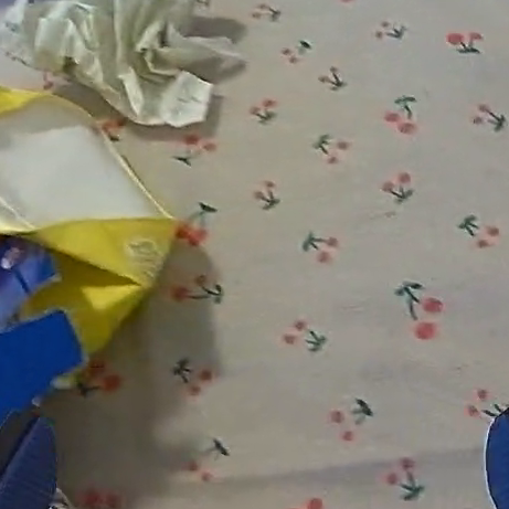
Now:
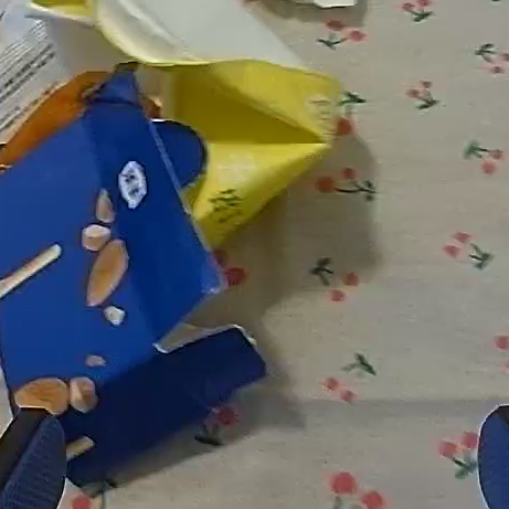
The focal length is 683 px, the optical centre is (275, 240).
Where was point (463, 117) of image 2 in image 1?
[301, 212]
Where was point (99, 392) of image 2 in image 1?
hidden
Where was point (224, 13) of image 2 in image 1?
[75, 163]
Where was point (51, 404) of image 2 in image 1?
out of view
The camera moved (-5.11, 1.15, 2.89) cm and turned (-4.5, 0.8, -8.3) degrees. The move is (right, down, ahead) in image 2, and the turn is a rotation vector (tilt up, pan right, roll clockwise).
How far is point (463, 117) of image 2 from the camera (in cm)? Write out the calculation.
Match in image 1: (301, 212)
Lens distortion: too large to triangulate
Depth ~ 20.9 cm
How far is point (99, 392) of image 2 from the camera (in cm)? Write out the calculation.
Match in image 1: hidden, so can't triangulate
Depth ~ 16.0 cm
